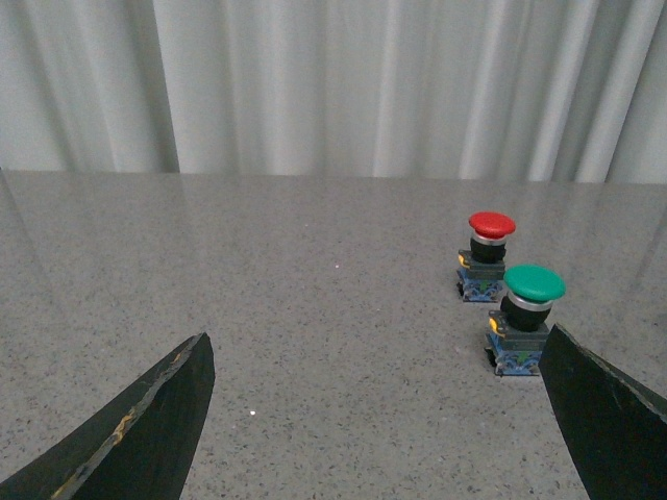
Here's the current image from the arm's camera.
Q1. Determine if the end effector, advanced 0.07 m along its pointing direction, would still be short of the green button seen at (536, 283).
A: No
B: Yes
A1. B

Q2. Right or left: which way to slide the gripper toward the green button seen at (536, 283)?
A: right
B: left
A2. A

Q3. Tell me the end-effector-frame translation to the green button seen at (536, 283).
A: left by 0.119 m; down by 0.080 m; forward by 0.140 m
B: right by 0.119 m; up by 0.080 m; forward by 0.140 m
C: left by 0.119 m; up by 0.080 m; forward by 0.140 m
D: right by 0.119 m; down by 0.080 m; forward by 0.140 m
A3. D

